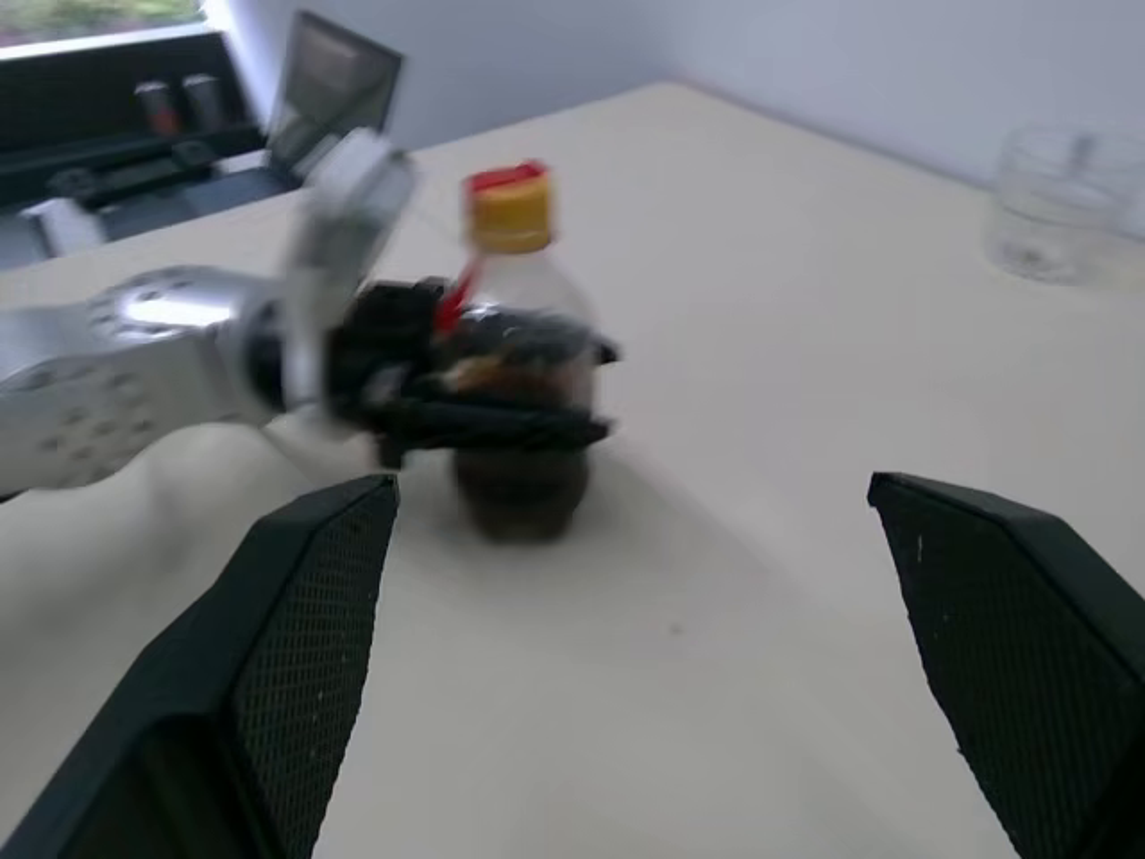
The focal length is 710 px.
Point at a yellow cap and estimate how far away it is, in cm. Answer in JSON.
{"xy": [510, 201], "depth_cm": 25.5}
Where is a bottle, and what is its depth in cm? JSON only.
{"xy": [523, 340], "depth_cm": 27.1}
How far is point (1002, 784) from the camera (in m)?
0.072
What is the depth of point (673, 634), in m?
0.293
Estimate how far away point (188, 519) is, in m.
0.343
